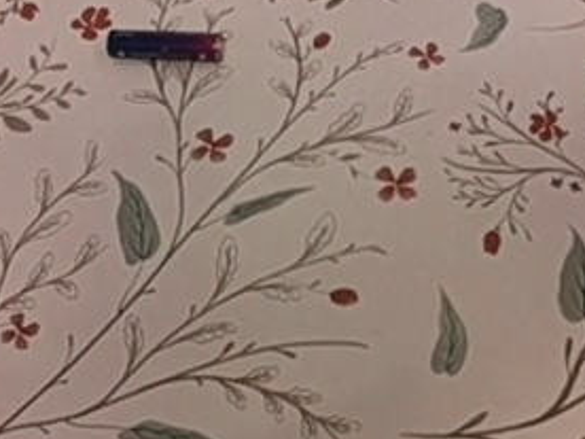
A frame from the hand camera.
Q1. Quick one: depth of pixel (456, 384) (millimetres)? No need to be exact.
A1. 200 millimeters.

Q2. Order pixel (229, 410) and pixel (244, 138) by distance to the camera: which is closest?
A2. Pixel (229, 410).

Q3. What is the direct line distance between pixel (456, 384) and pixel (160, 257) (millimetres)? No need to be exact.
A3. 98 millimeters.

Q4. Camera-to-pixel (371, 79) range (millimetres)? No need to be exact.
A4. 249 millimeters.

